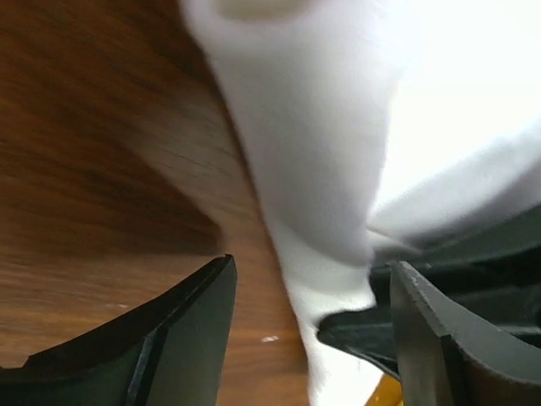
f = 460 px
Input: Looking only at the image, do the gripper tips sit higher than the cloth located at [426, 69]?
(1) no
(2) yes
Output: 1
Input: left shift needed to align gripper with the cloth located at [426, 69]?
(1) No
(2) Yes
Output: 1
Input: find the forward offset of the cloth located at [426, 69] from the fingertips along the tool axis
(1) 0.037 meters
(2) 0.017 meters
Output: 1
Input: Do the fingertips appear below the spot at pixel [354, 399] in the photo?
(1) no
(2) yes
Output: 1
